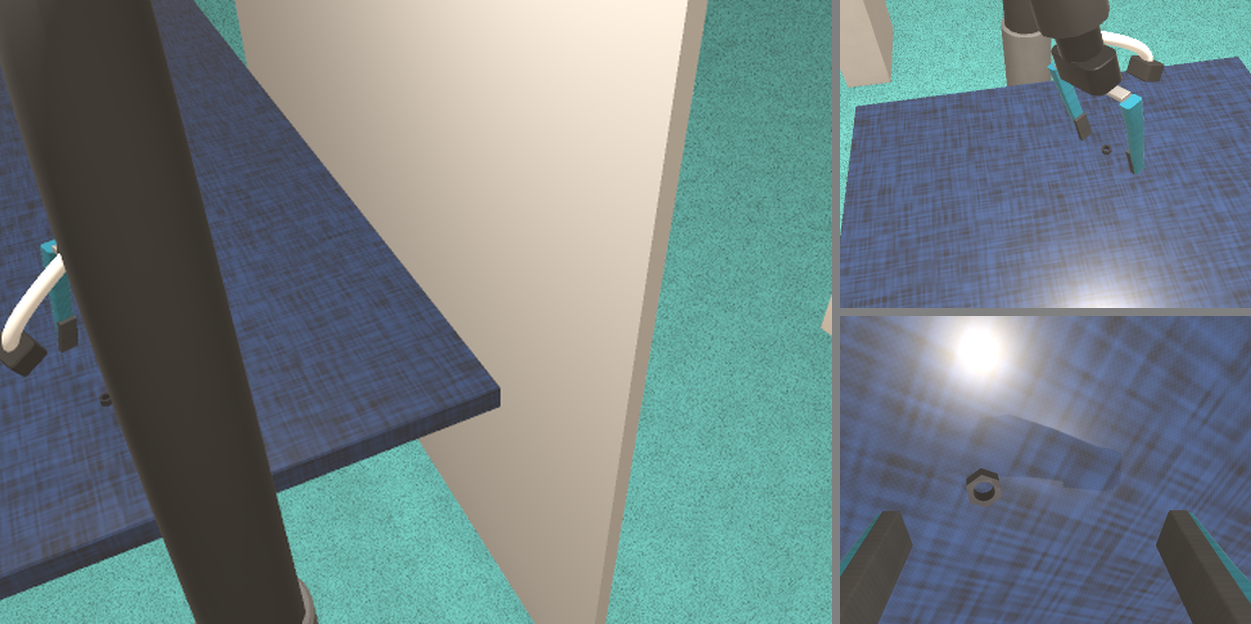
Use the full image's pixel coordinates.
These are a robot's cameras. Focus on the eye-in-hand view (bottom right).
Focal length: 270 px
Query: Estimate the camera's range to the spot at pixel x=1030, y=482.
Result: 11.7 centimeters, roughly.
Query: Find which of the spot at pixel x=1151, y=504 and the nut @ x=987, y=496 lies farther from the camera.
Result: Probably the spot at pixel x=1151, y=504.
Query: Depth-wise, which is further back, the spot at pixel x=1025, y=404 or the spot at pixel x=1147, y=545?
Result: Probably the spot at pixel x=1147, y=545.
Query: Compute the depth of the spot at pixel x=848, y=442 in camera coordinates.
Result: That's 9.1 centimeters.
